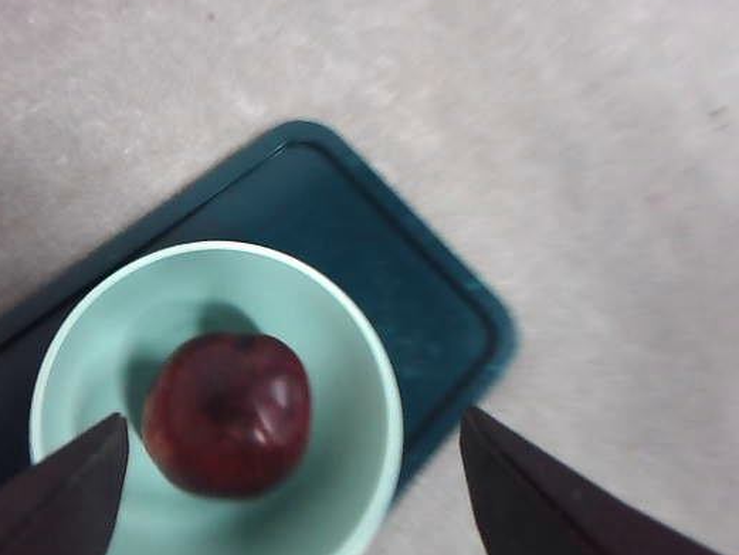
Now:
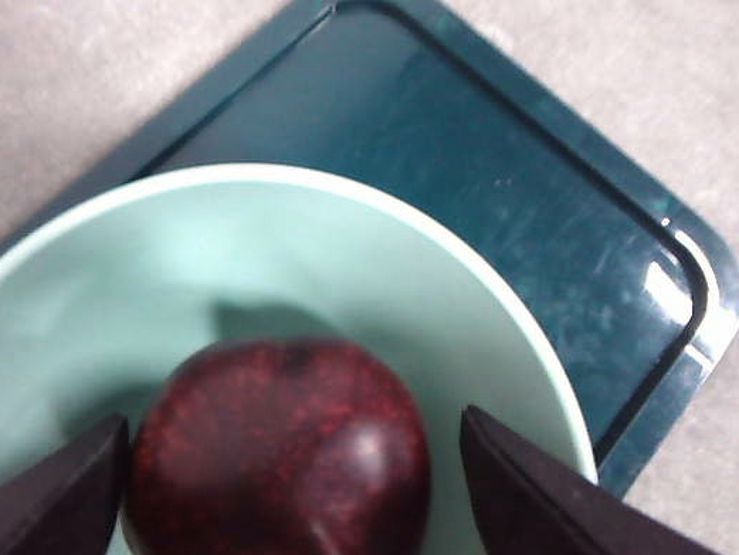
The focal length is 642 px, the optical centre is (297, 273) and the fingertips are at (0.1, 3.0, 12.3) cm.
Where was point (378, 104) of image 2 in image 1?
[308, 207]
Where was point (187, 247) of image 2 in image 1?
[193, 283]
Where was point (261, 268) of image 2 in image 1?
[232, 298]
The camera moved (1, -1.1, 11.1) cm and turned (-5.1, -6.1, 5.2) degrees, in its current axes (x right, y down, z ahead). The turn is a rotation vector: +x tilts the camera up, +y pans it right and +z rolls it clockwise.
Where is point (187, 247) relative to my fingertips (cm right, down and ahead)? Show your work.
In image 1: (193, 283)
Lens distortion: small
Corrected for the turn = (193, 283) rotated by (5.1, 6.1, -5.2) degrees = (261, 232)
Shift in x = 261 - 187 = 74 px
Pixels from centre = 261 - 297 = -36 px
Depth = (focal length * move right - pixels from centre * move ahead) / shift = (642 * 1 - (-36) * 11.1) / 74 = (642 - (-399.6)) / 74 = 1041.6 / 74 = 14.1 cm
Right of the camera = (x - centre x) * depth / focal length = (187 - 297) * 14.1 / 642 = -2.4 cm
Down from the camera = (y - centre y) * depth / focal length = (247 - 273) * 14.1 / 642 = -0.6 cm
Offset = (right, down, depth) - fingertips = (-2.4, -0.6, 14.1) - (0.1, 3.0, 12.3) = (-2.5, -3.6, 1.8) cm
Between the fingers? no
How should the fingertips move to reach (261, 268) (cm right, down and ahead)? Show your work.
In image 1: (232, 298)
Lens distortion: small
Corrected for the turn = (232, 298) rotated by (5.1, 6.1, -5.2) degrees = (300, 244)
Shift in x = 300 - 261 = 39 px
Pixels from centre = 300 - 297 = 3 px
Depth = (focal length * move right - pixels from centre * move ahead) / shift = (642 * 1 - 3 * 11.1) / 39 = (642 - 33.3) / 39 = 608.7 / 39 = 15.6 cm
Right of the camera = (x - centre x) * depth / focal length = (261 - 297) * 15.6 / 642 = -0.9 cm
Down from the camera = (y - centre y) * depth / focal length = (268 - 273) * 15.6 / 642 = -0.1 cm
Offset = (right, down, depth) - fingertips = (-0.9, -0.1, 15.6) - (0.1, 3.0, 12.3) = (-1.0, -3.1, 3.3) cm
Between the fingers? no
